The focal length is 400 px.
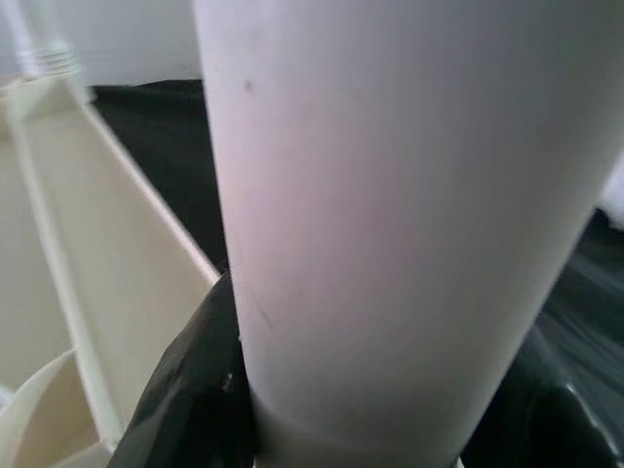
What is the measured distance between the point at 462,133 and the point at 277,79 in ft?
0.071

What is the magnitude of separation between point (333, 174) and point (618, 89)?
0.103 feet

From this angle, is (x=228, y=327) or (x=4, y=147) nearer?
(x=228, y=327)

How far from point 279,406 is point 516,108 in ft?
0.165

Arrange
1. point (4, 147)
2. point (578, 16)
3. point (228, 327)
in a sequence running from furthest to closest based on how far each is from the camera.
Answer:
point (4, 147), point (228, 327), point (578, 16)

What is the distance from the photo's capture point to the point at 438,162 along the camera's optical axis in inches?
1.74

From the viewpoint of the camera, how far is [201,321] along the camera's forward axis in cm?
6.6

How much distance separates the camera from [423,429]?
57 millimetres

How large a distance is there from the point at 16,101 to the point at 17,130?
36 millimetres

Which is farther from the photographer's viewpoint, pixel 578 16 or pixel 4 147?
pixel 4 147

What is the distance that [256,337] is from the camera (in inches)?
2.26

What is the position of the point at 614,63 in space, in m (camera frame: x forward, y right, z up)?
(0.040, 0.031, 0.017)

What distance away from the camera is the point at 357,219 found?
0.161ft

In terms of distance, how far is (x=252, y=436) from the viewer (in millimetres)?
63

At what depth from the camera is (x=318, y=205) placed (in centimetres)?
5.0

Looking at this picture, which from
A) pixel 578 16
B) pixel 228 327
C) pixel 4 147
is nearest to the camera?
pixel 578 16

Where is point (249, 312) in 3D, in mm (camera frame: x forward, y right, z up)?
(57, -9, -12)

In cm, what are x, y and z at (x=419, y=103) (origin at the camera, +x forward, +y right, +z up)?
(4.2, 1.2, 1.4)

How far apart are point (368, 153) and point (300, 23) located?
1.5 centimetres

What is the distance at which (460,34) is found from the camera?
3.9cm

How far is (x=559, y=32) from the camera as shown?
0.125 ft
